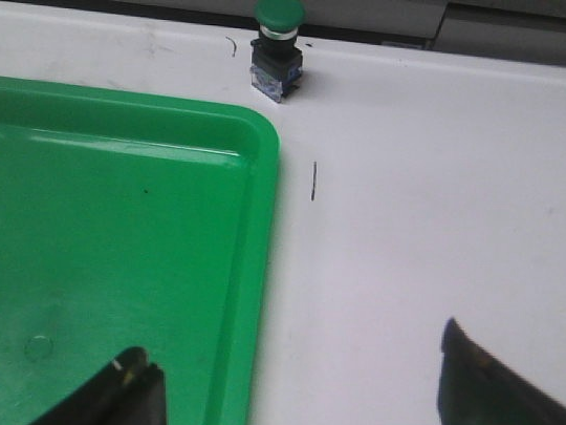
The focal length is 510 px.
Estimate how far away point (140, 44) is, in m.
0.466
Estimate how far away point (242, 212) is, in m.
0.379
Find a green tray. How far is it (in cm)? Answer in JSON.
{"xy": [115, 209], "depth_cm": 37.2}
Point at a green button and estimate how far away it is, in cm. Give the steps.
Location: (281, 20)
Edges: (256, 16), (304, 16)
Apparent span = 304 - 256 = 48 px
Physical span: about 3.6 cm
Distance = focal length * physical span / apparent span = 510 * 3.6 / 48 = 38.2 cm
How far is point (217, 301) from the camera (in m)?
0.343
